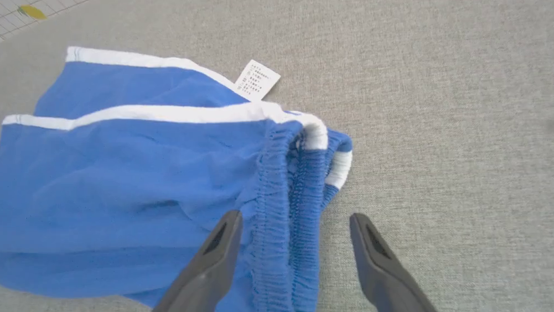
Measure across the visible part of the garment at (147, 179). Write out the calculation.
Real span ≈ 17.5 cm
Endpoints: (121, 294), (176, 58)
Span in pixels = √((176 - 121)² + (294 - 58)²) = 242 px
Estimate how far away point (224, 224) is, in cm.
9.7
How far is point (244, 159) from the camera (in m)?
0.144
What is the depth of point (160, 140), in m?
0.180
